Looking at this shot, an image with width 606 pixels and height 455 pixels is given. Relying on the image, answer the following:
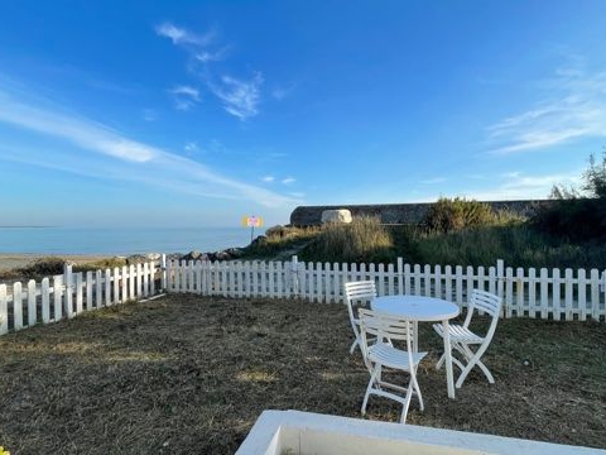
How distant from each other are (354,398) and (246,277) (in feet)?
17.2

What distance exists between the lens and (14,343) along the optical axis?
536 cm

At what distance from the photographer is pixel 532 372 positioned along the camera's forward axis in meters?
4.29

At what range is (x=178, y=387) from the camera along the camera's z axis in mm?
3889

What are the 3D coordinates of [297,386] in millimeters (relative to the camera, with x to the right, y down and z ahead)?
(-53, 1517, 3886)

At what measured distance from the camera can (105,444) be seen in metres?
2.93

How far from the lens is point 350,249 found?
38.4 feet

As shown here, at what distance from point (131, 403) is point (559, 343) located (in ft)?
17.0

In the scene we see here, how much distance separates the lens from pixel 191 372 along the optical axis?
428 centimetres

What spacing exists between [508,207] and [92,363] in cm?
1763

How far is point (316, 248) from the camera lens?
41.9ft

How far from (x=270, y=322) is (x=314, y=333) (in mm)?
928

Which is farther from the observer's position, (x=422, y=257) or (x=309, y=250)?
(x=309, y=250)

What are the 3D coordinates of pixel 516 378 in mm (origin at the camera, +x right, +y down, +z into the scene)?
(2172, 1534, 4107)

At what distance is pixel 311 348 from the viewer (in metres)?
5.09

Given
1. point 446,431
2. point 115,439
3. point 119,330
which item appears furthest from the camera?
point 119,330

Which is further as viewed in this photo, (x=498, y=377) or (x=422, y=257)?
(x=422, y=257)

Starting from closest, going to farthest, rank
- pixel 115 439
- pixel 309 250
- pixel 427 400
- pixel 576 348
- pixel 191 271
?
pixel 115 439
pixel 427 400
pixel 576 348
pixel 191 271
pixel 309 250

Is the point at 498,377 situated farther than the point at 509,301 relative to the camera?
No

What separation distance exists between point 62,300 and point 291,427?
21.1 feet

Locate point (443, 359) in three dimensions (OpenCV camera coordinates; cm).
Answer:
(148, 139, 427)

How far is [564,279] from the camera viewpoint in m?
6.46

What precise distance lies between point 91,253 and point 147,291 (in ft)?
63.8
